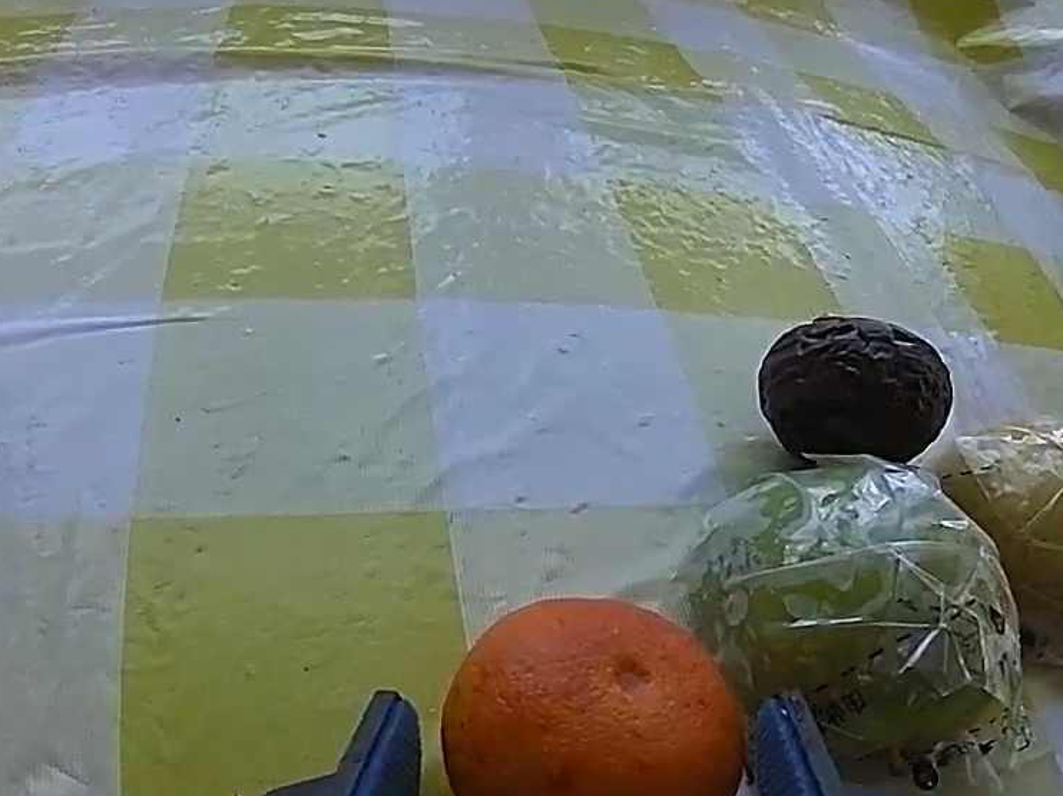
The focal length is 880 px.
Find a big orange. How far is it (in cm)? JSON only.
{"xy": [590, 727], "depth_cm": 10.4}
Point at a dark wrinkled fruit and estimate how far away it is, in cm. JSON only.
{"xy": [845, 385], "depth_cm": 16.0}
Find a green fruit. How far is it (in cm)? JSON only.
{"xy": [845, 586], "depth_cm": 12.9}
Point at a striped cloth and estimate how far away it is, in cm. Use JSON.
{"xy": [129, 179], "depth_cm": 18.7}
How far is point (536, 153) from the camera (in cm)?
23.5
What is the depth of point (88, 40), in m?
0.224
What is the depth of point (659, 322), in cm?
20.2
